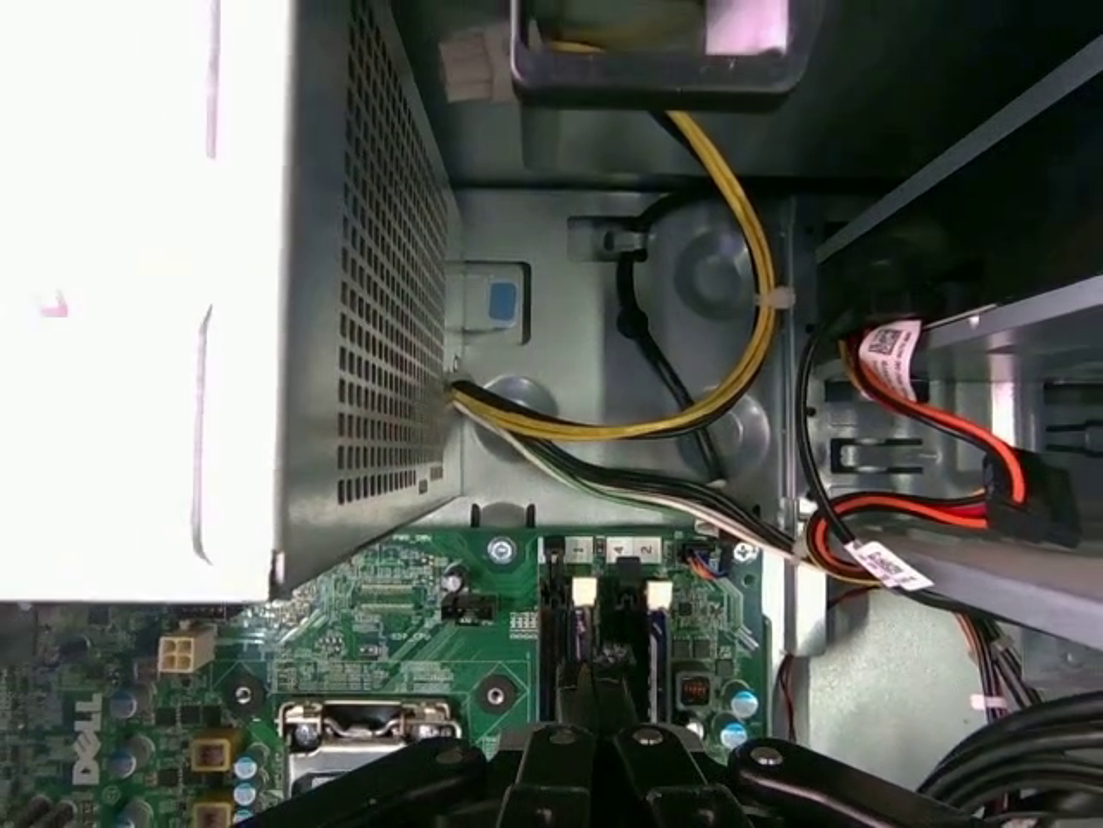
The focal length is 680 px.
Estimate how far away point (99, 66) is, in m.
0.066
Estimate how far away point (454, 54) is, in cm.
12.9
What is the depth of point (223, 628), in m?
0.203
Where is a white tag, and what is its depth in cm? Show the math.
Pixel: (886, 349)
Edges: (858, 356), (910, 360)
Span in the image = sqrt((910 - 858)^2 + (360 - 356)^2) = 52 px
True span: about 1.2 cm
Depth = focal length * true span / span in the image = 680 * 1.2 / 52 = 15.7 cm
